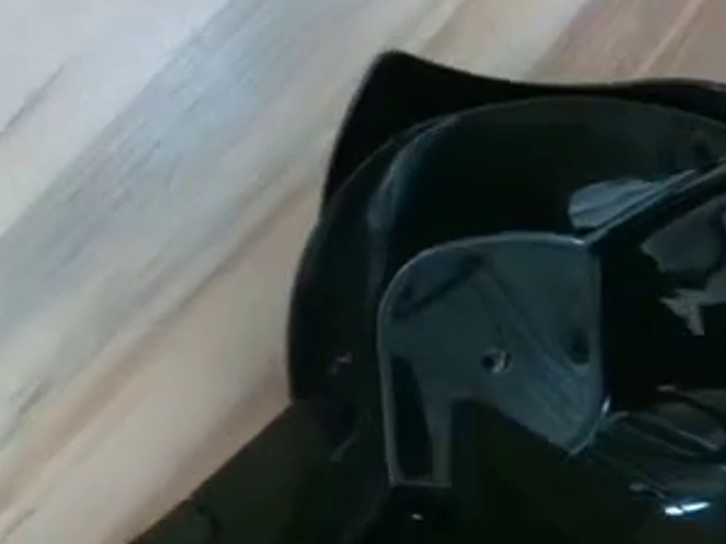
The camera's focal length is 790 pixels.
Report the depth value at the shiny black plate @ (571, 333).
(1) 2.7 in
(2) 4.5 in
Answer: (2) 4.5 in
How far is the shiny black plate @ (571, 333) located from point (173, 528)?
(1) 5.5 in
(2) 2.7 in
(3) 1.3 in
(4) 0.7 in
Answer: (2) 2.7 in
What is the distance between the camera and point (40, 499)?
(1) 11.6 in
(2) 3.1 in
(3) 22.3 in
(4) 6.0 in
Answer: (4) 6.0 in
Determine whether point (69, 253) is positioned at a distance of less than 8 in from the camera.
(1) No
(2) Yes
Answer: (2) Yes
Point (151, 115) vs point (173, 528), which is nearer the lens?
(1) point (151, 115)
(2) point (173, 528)
Answer: (2) point (173, 528)
What's the camera depth reading for point (562, 18)?
(1) 6.4 in
(2) 4.5 in
Answer: (1) 6.4 in
What's the camera's distance to point (47, 37)?
(1) 3.8 in
(2) 5.9 in
Answer: (2) 5.9 in
What depth would a depth sensor at the camera report for point (661, 122)?
(1) 4.6 in
(2) 2.9 in
Answer: (1) 4.6 in
